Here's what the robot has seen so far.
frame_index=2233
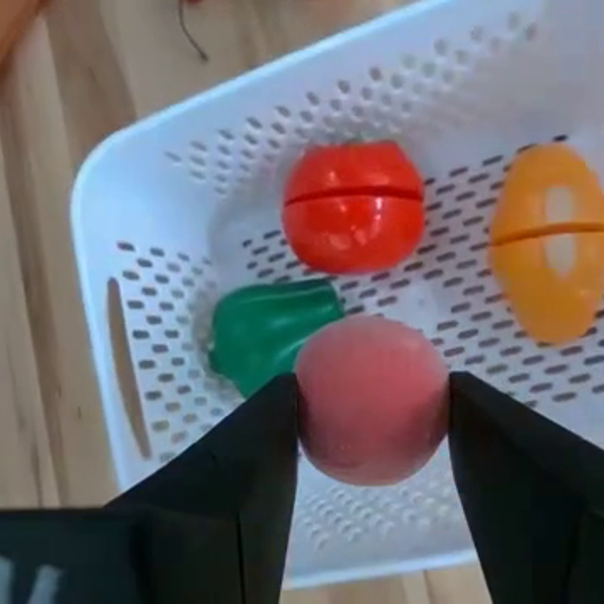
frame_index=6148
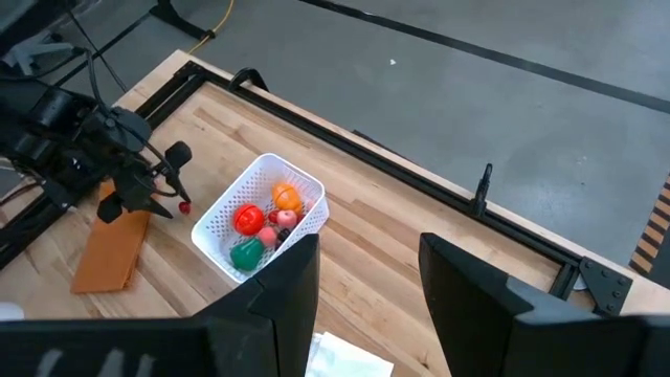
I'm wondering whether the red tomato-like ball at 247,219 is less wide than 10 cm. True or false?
True
